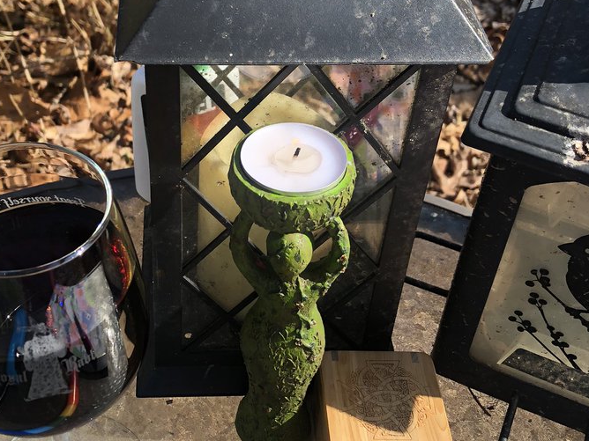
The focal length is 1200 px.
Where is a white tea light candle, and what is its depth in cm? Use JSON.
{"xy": [294, 158], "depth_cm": 43.4}
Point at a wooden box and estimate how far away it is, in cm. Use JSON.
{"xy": [380, 425], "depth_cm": 48.1}
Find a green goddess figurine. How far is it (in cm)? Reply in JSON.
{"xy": [283, 302], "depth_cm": 45.3}
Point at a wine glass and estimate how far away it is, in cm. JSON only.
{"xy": [39, 340], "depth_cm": 40.4}
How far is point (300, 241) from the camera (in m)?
0.434
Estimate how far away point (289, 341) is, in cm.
46.2
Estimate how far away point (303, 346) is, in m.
0.463
